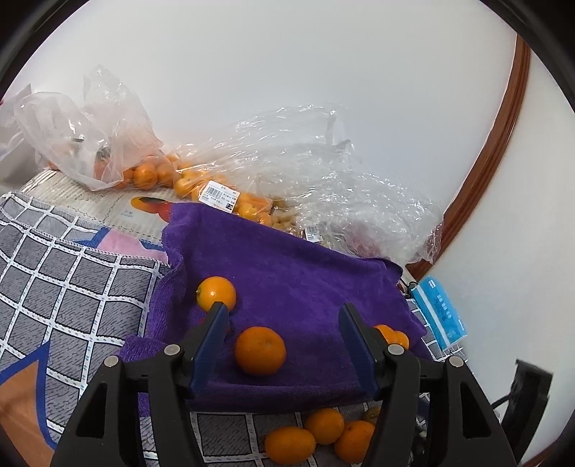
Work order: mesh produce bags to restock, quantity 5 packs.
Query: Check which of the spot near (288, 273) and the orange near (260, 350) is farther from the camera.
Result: spot near (288, 273)
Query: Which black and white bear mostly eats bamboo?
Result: The giant panda
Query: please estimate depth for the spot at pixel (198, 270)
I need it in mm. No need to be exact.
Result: 204
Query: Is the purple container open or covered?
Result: Open at the top
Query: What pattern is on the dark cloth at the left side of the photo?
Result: A grid of pale lines
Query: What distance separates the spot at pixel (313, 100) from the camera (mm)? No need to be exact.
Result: 330
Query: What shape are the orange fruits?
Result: The orange fruits are round.
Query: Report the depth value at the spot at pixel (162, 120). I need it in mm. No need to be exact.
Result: 292
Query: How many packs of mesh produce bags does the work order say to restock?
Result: The work order says to restock 5 packs.
